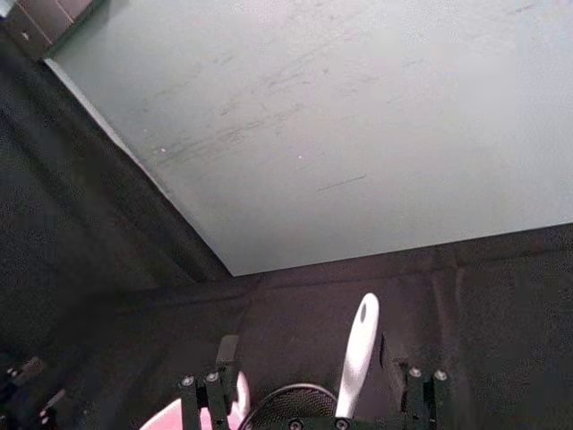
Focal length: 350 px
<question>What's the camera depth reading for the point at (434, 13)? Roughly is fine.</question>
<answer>519 millimetres</answer>
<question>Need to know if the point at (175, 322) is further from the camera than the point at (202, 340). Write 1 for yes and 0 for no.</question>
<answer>1</answer>
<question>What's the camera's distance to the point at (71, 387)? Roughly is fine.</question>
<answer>580 millimetres</answer>
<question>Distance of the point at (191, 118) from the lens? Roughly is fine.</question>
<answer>775 millimetres</answer>
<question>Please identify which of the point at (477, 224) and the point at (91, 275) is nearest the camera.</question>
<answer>The point at (477, 224)</answer>
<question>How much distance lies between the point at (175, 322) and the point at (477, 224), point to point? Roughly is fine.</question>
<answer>617 millimetres</answer>
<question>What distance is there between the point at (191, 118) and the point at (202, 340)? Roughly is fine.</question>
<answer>487 millimetres</answer>
